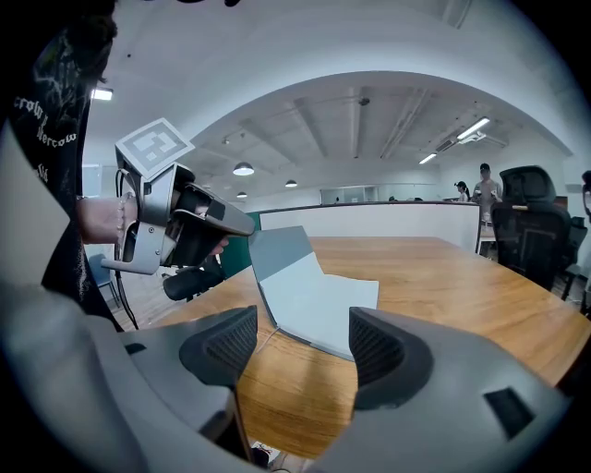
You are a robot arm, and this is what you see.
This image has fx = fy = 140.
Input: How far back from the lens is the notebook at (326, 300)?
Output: 0.27 metres
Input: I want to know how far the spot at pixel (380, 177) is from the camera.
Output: 5.26 metres
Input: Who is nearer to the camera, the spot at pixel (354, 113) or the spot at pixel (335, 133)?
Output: the spot at pixel (354, 113)
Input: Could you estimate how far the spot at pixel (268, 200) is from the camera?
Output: 6.92 metres
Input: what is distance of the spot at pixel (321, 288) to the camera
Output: 0.31 metres
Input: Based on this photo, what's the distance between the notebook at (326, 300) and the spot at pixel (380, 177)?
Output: 6.76 metres
